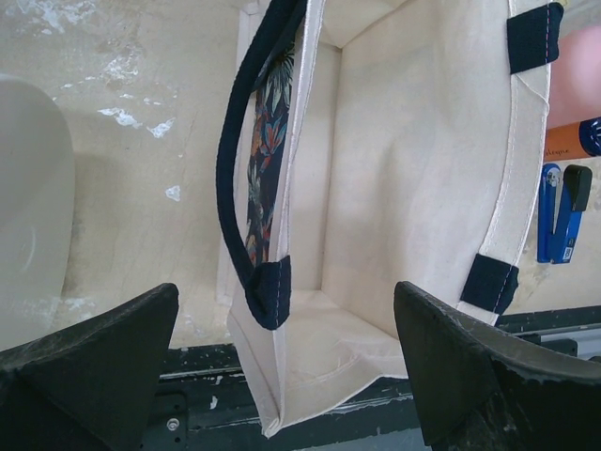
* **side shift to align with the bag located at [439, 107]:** 13.0 centimeters right
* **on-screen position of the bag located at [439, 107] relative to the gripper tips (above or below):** above
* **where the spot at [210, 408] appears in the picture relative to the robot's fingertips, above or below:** below
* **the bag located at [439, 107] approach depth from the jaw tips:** 21.8 centimeters
